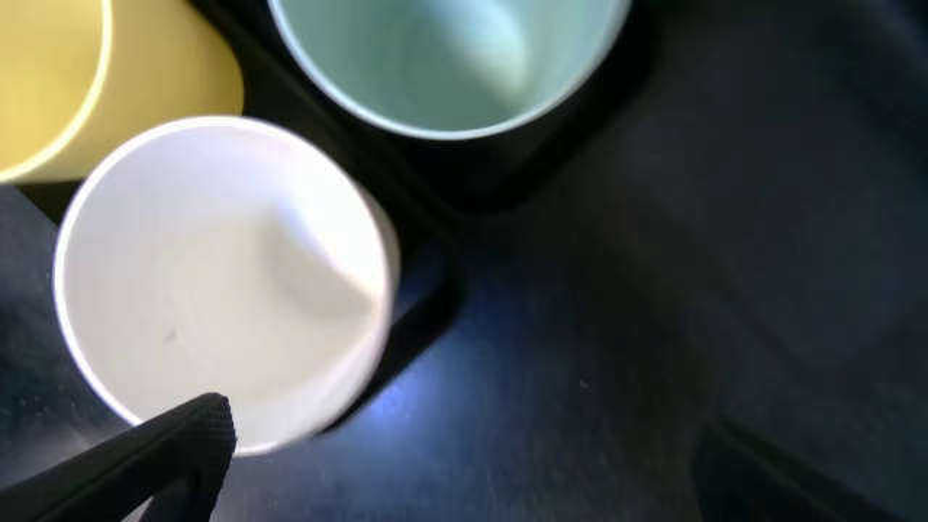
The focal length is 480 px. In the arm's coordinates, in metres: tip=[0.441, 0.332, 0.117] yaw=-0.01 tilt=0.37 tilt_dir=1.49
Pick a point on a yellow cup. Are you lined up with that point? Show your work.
Yellow cup: pixel (118, 65)
Where the gripper would land: (457, 310)
Offset right in the picture ≈ -0.078 m
Offset up in the picture ≈ 0.071 m
Picture right, in the arm's axes = (cos(yaw), sin(yaw)) = (cos(-0.01), sin(-0.01)) = (1.000, -0.010)
Picture up, in the arm's axes = (-sin(yaw), cos(yaw)) = (0.010, 1.000)
Move = offset right * picture right + offset up * picture up = -0.078 * (1.000, -0.010) + 0.071 * (0.010, 1.000) = (-0.077, 0.072) m
Target = tip + move = (0.441, 0.332) + (-0.077, 0.072) = (0.364, 0.404) m
Distance to move = sqrt((-0.077)^2 + 0.072^2) = 0.105 m
Lined up (within 0.02 m)? 0.105 >= 0.02, so no
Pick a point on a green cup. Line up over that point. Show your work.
Green cup: pixel (445, 70)
Where the gripper would land: (457, 310)
Offset right in the picture ≈ -0.007 m
Offset up in the picture ≈ 0.094 m
Picture right, in the arm's axes = (cos(yaw), sin(yaw)) = (cos(-0.01), sin(-0.01)) = (1.000, -0.010)
Picture up, in the arm's axes = (-sin(yaw), cos(yaw)) = (0.010, 1.000)
Move = offset right * picture right + offset up * picture up = -0.007 * (1.000, -0.010) + 0.094 * (0.010, 1.000) = (-0.006, 0.094) m
Target = tip + move = (0.441, 0.332) + (-0.006, 0.094) = (0.435, 0.426) m
Distance to move = sqrt((-0.006)^2 + 0.094^2) = 0.094 m
Lined up already (within 0.02 m)? 0.094 >= 0.02, so no
